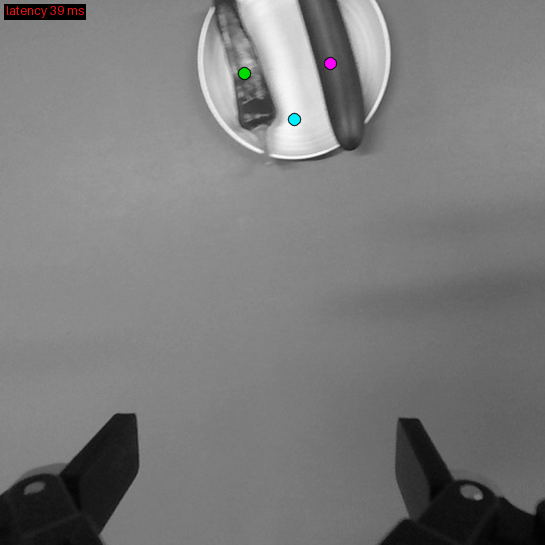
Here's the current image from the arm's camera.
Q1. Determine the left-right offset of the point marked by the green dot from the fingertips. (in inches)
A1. Estimate: 1.6 inches to the left.

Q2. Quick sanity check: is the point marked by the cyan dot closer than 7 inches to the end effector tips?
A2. no

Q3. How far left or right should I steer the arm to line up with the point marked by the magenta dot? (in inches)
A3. Something like 1.7 inches to the right.

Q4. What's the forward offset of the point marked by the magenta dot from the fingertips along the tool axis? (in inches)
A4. The point marked by the magenta dot: 11.1 inches.

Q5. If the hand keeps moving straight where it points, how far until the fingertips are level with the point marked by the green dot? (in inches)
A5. 12.0 inches ahead.

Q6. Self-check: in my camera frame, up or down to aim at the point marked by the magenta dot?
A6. It's up.

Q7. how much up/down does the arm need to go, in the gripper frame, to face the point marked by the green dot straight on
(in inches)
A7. Approximately 9.6 inches up.

